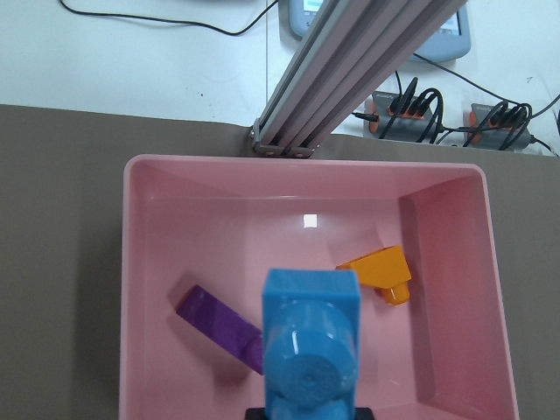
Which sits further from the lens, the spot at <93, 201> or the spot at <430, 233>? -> spot at <430, 233>
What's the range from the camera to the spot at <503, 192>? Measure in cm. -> 52.0
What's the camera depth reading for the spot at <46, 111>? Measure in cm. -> 38.8
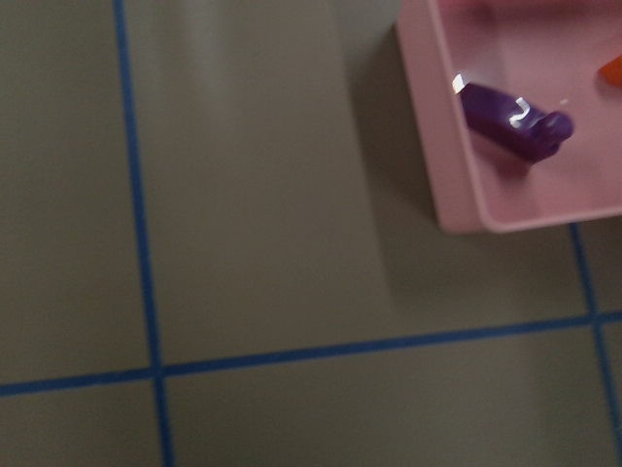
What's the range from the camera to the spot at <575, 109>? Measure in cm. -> 43.2
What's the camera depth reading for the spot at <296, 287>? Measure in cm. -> 39.7
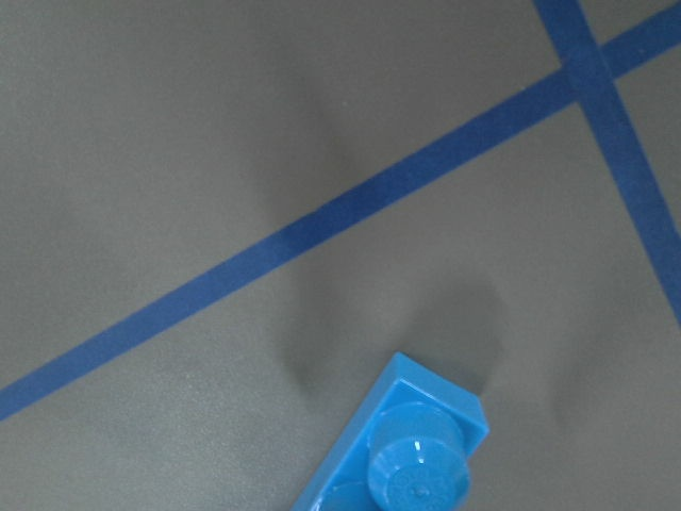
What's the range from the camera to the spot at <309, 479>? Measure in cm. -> 18.2
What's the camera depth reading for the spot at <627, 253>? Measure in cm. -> 15.0
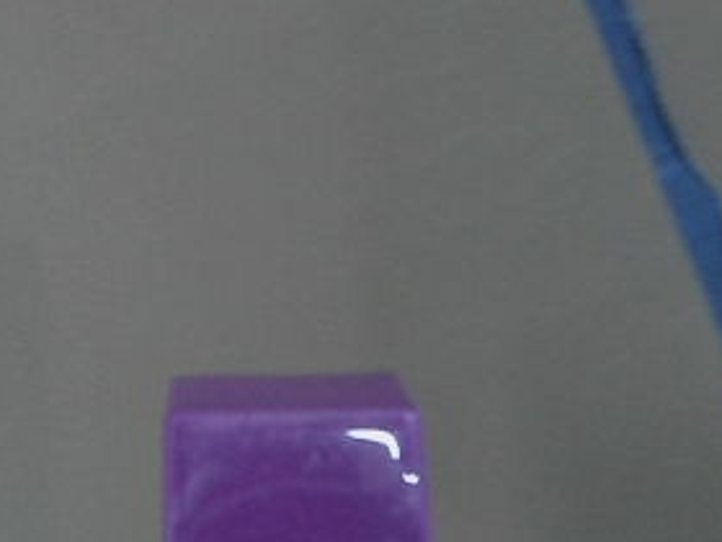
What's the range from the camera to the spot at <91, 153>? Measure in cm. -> 22.2
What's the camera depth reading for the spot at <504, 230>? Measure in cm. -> 23.6
